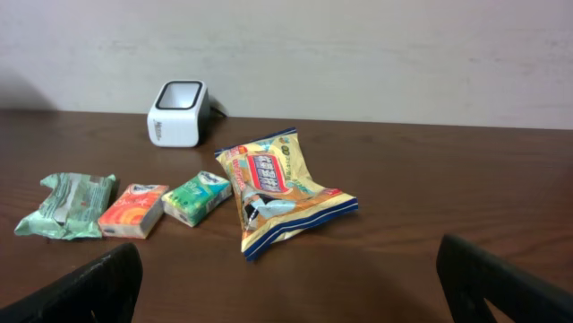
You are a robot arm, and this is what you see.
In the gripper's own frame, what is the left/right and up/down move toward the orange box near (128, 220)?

17.1 centimeters to the left / 11.9 centimeters down

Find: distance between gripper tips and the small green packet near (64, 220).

31.6 centimeters

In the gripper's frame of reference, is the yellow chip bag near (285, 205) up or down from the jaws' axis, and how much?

9.2 centimeters down

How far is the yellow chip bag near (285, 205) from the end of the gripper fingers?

19.9 centimeters

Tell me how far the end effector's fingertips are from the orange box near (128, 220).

27.9 centimeters

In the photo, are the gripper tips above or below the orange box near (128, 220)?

below

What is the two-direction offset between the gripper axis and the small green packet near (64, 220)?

23.5 centimeters to the left / 11.4 centimeters down

